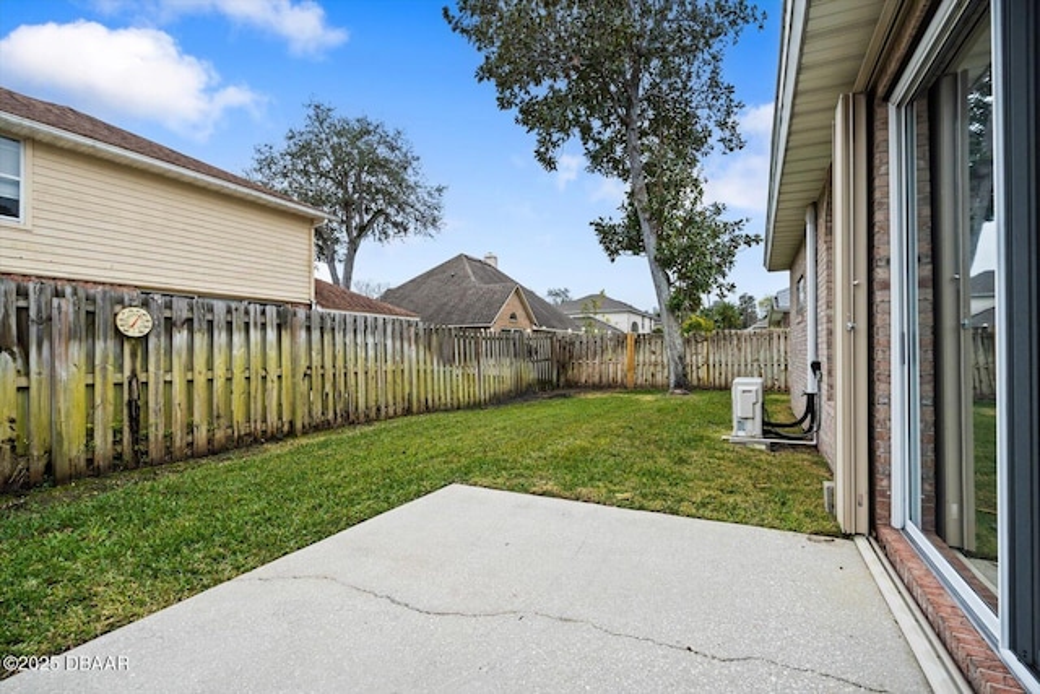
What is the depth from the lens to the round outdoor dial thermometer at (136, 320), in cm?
469.1
